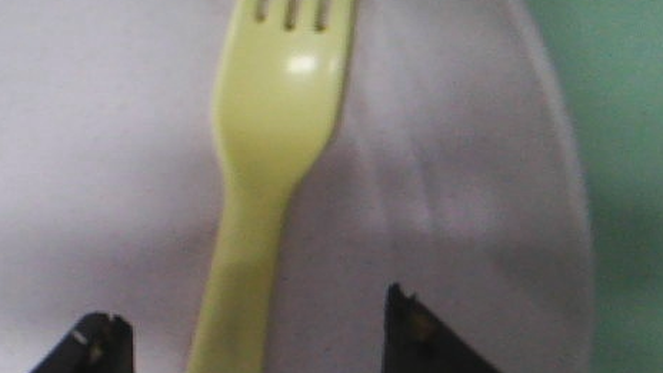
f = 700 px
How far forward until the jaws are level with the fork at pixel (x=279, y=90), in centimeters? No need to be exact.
4

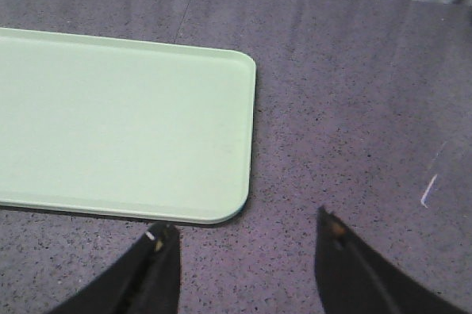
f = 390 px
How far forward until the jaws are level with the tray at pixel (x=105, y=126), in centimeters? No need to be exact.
28

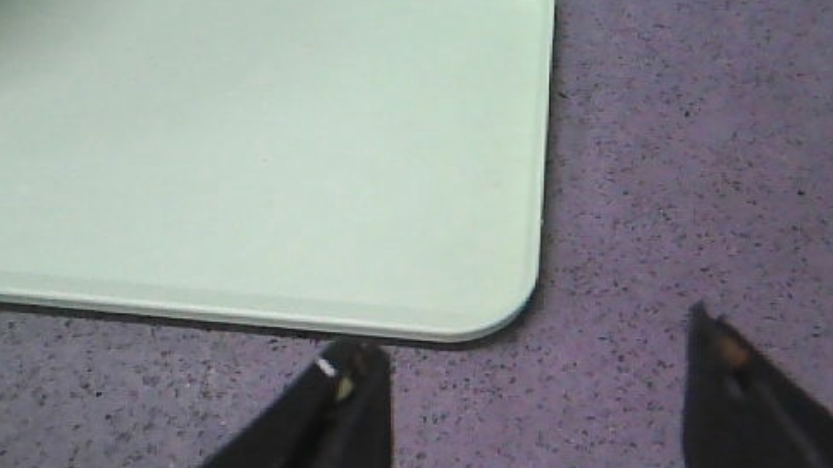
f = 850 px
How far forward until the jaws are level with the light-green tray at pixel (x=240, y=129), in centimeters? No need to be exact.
28

